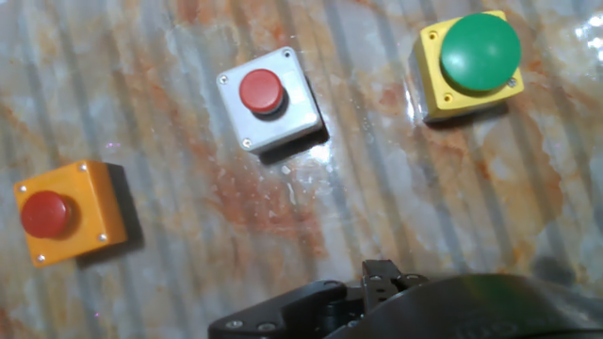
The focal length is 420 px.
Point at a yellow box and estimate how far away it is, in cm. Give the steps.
Pixel: (78, 182)
Edge pixels: (56, 170), (81, 254)
Size in pixels = √((81 − 56)² + (254 − 170)²) = 88 px
True size ≈ 7.7 cm
Depth = focal length × true size / size in pixels = 420 × 7.7 / 88 = 36.8 cm
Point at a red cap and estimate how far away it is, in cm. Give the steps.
Pixel: (44, 212)
Edge pixels: (21, 214), (68, 214)
Size in pixels = 68 − 21 = 47 px
True size ≈ 3.9 cm
Depth = focal length × true size / size in pixels = 420 × 3.9 / 47 = 34.9 cm
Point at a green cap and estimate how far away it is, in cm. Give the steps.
Pixel: (480, 45)
Edge pixels: (441, 52), (520, 52)
Size in pixels = 520 − 441 = 79 px
True size ≈ 5.9 cm
Depth = focal length × true size / size in pixels = 420 × 5.9 / 79 = 31.4 cm
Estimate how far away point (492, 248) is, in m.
0.402
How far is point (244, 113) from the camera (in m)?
0.360
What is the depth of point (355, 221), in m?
0.415
